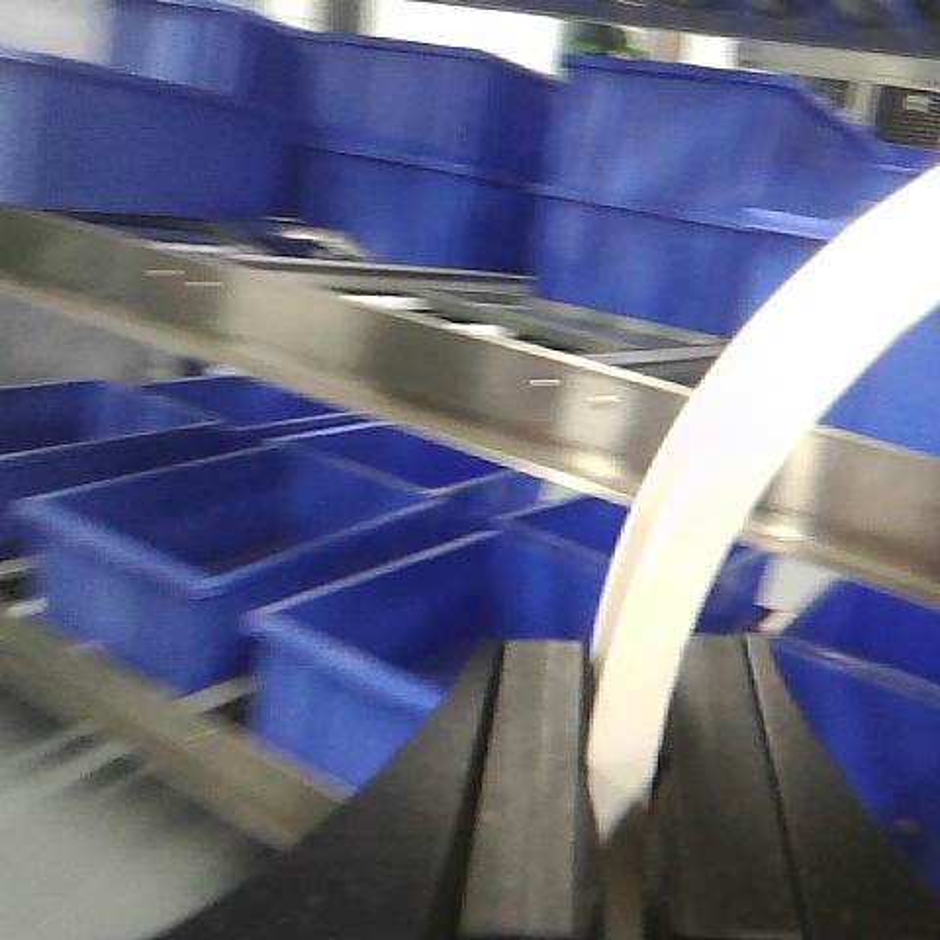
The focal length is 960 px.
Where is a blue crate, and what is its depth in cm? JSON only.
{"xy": [153, 559], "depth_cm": 122.0}
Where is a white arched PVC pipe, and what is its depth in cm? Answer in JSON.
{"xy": [925, 243], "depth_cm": 8.9}
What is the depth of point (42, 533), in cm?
135.0
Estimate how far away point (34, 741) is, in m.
1.551
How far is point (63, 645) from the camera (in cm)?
135.5
